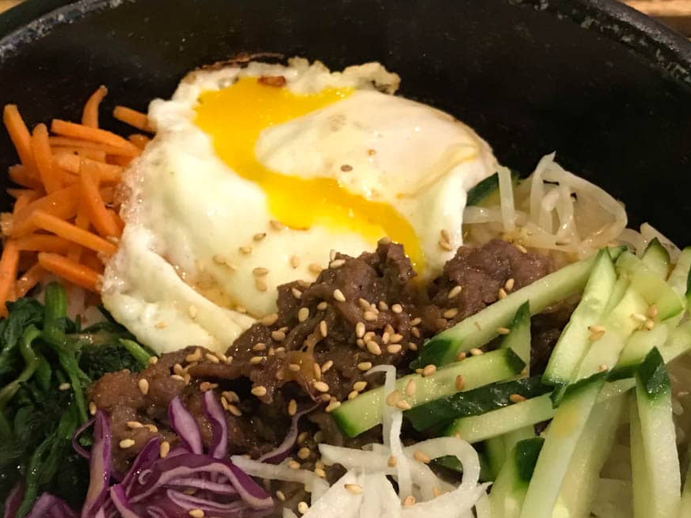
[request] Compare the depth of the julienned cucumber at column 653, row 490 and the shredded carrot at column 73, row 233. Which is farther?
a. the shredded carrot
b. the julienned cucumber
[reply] a. the shredded carrot
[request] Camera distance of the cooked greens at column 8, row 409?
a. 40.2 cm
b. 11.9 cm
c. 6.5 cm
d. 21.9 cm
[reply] d. 21.9 cm
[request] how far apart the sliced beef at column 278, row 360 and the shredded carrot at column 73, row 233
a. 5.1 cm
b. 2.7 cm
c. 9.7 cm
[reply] a. 5.1 cm
